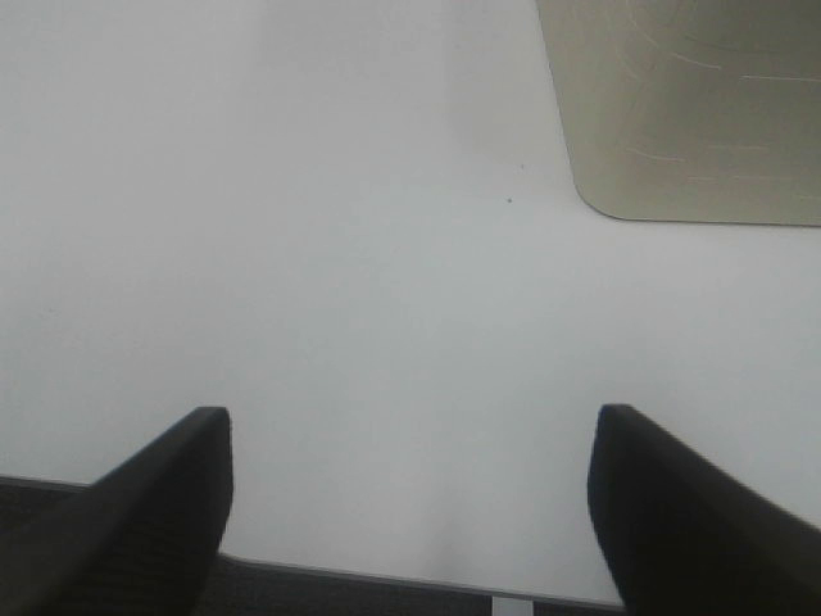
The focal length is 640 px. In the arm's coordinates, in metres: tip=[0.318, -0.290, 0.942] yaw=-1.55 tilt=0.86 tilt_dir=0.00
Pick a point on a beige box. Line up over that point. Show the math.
Beige box: at (694, 103)
Going straight down, the gripper lands at: (391, 564)
Offset right in the picture ~ 0.154 m
Offset up in the picture ~ 0.213 m
Picture right, in the arm's axes = (cos(yaw), sin(yaw)) = (cos(-1.55), sin(-1.55)) = (0.021, -1.000)
Picture up, in the arm's axes = (-sin(yaw), cos(yaw)) = (1.000, 0.021)
Move = offset right * picture right + offset up * picture up = 0.154 * (0.021, -1.000) + 0.213 * (1.000, 0.021) = (0.216, -0.150) m
Target = tip + move = (0.318, -0.290) + (0.216, -0.150) = (0.534, -0.440) m
Length of the move = sqrt(0.216**2 + (-0.150)**2) = 0.263 m
Lined up before the move (within 0.02 m)? 0.263 >= 0.02, so no
